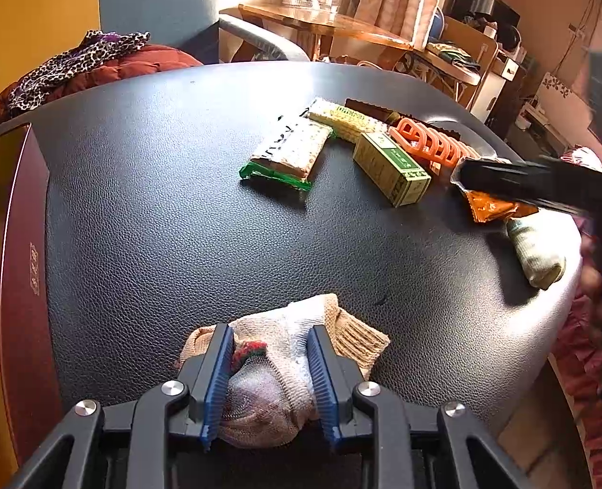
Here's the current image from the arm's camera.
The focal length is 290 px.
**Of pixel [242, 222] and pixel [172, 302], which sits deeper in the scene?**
Pixel [242, 222]

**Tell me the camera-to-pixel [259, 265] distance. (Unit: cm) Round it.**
18 cm

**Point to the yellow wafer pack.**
[343, 118]

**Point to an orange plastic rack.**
[428, 144]

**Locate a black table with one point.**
[162, 208]

